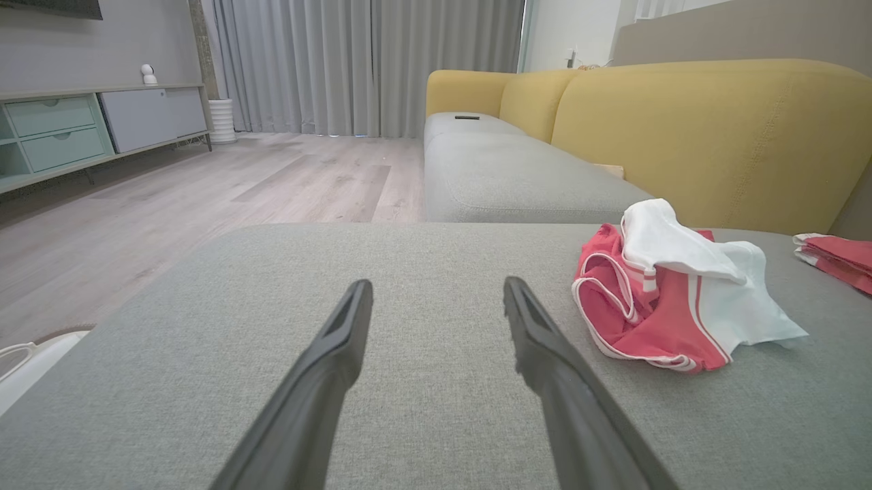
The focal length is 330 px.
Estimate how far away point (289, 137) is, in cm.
345.9
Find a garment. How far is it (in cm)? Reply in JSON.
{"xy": [673, 301], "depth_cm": 26.7}
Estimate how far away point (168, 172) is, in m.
2.056
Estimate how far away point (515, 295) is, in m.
0.096
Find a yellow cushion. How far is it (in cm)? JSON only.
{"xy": [534, 89], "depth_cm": 194.2}
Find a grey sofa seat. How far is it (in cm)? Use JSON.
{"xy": [131, 420], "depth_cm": 21.0}
